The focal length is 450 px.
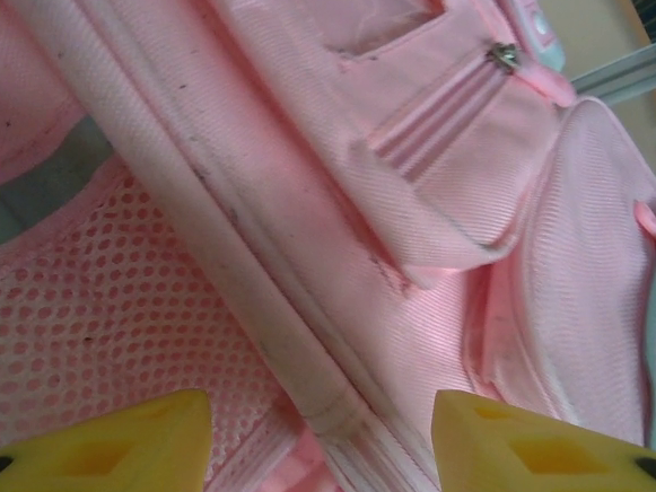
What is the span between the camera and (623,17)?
515 mm

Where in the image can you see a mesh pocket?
(93, 314)

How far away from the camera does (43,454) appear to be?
65 millimetres

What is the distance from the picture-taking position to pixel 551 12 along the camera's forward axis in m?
0.49

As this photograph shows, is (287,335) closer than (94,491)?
No

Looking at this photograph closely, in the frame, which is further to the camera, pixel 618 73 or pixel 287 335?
pixel 618 73

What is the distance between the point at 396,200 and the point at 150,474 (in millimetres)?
69

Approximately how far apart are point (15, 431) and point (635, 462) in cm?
10.5

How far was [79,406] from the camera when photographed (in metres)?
0.09

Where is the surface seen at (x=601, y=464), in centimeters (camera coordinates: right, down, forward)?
(3.9, 3.1, 6.4)

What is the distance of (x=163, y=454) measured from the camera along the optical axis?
0.07 meters

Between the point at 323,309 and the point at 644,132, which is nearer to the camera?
the point at 323,309

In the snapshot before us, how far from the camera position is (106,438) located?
7.1 cm

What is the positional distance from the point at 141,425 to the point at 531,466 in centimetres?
6.5

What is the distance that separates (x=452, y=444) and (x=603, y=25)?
60.8 cm

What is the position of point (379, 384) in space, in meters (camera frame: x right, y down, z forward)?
(0.012, 0.031, 0.102)

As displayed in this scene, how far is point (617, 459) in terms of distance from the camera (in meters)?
0.07

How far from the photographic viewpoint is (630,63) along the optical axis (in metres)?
0.59
